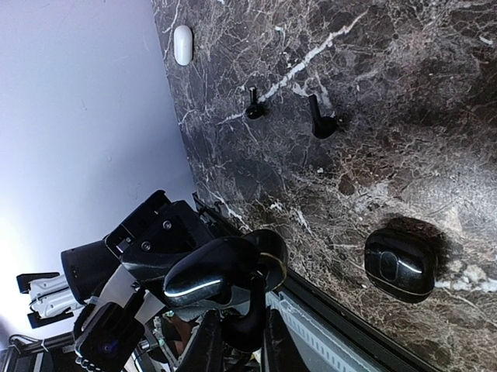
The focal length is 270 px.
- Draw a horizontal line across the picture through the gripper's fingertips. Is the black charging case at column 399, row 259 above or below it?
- Above.
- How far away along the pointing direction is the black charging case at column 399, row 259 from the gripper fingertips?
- 38 millimetres.
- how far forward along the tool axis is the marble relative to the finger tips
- 67 millimetres.
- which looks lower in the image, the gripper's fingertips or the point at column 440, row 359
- The point at column 440, row 359.
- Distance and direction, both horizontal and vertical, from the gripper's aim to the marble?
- Right 85 millimetres and up 94 millimetres.
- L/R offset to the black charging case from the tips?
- Right 90 millimetres.
